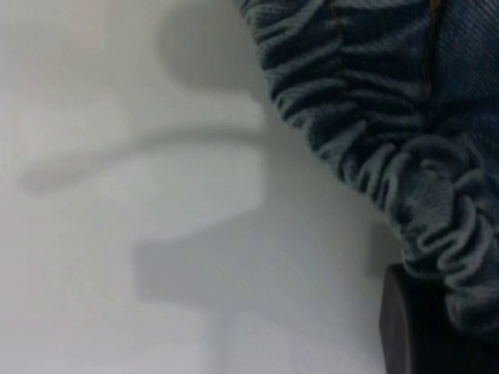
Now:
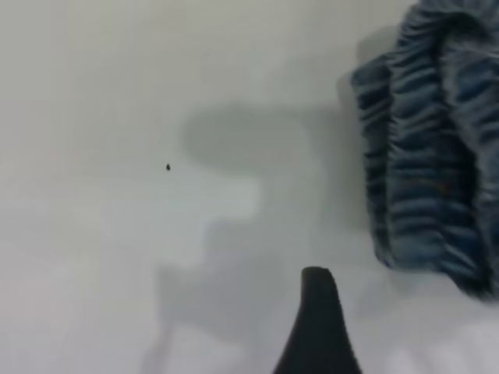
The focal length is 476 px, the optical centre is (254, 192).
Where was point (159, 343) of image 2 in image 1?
out of view
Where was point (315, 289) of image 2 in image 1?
on the gripper
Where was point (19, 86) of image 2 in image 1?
out of view
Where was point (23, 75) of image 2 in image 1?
out of view
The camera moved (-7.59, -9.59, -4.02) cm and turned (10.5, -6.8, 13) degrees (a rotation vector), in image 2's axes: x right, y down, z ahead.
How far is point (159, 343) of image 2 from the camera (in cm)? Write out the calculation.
In image 1: out of view, so can't triangulate
Depth by eye: about 22.1 cm
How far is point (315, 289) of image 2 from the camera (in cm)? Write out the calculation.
In image 1: it moves with the camera, so can't triangulate
Depth by eye: about 11.1 cm
